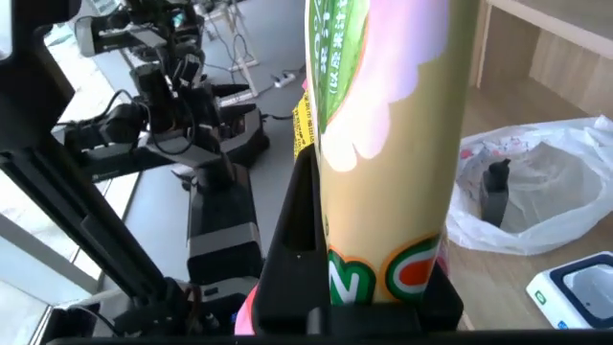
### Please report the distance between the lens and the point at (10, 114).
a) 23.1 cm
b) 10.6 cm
a) 23.1 cm

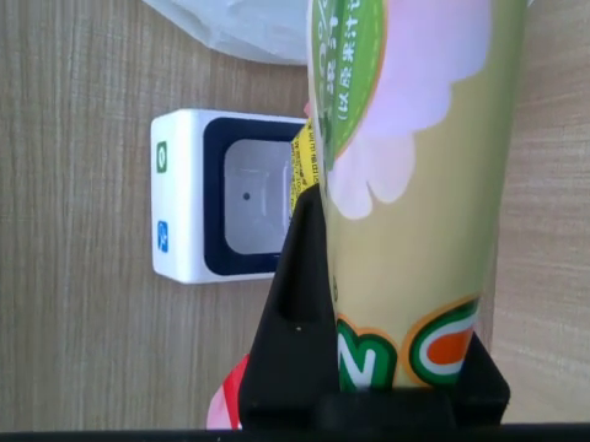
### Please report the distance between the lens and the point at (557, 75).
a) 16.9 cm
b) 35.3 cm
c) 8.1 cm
b) 35.3 cm

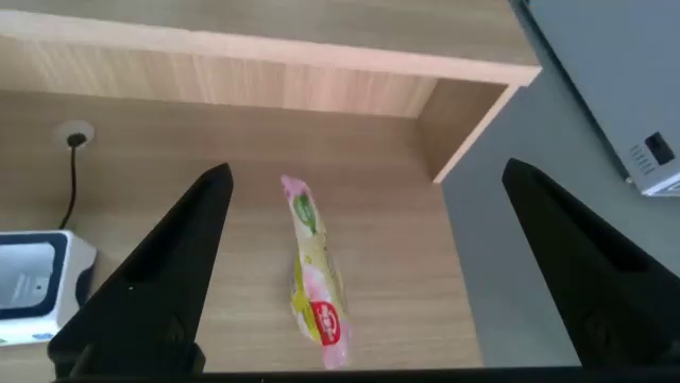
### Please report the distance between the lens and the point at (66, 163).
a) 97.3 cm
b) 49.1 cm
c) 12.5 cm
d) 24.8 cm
b) 49.1 cm

